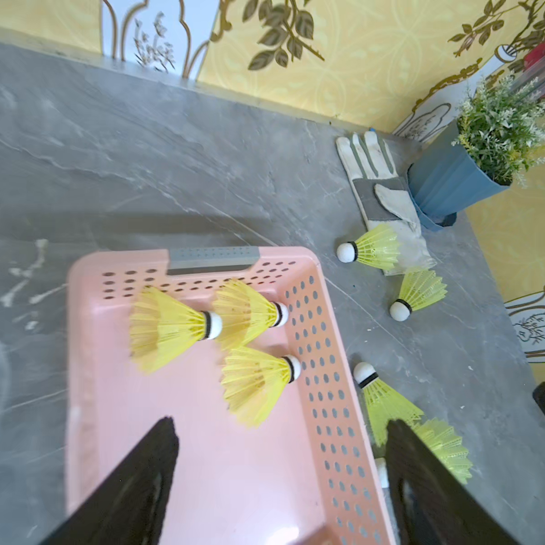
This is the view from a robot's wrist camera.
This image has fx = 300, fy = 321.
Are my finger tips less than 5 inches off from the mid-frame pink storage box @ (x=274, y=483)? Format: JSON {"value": false}
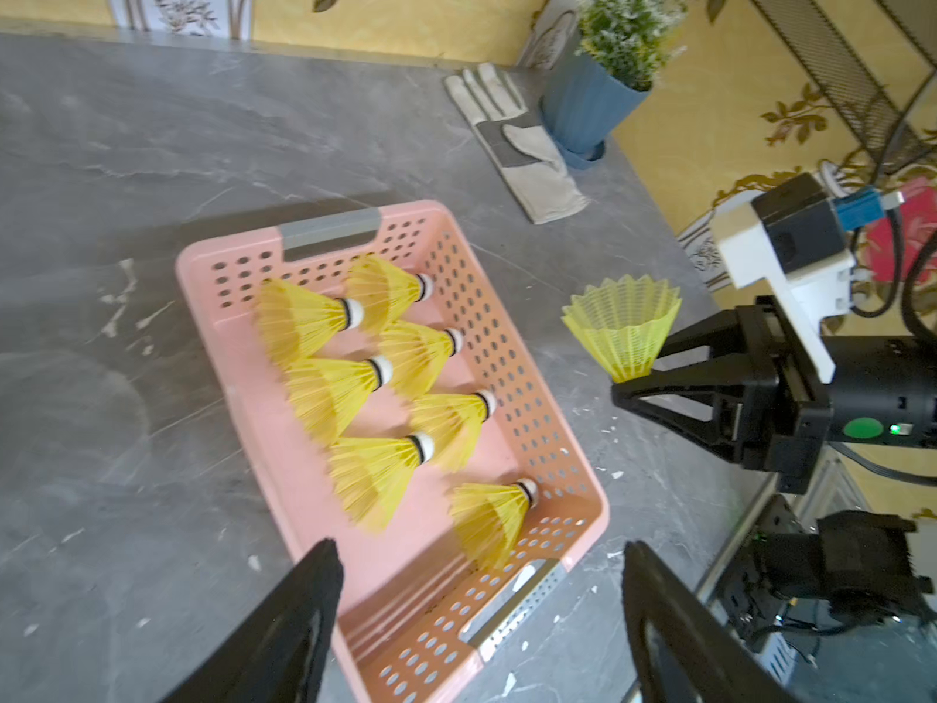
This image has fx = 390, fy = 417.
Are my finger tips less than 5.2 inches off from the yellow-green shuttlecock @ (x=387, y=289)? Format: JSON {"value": false}
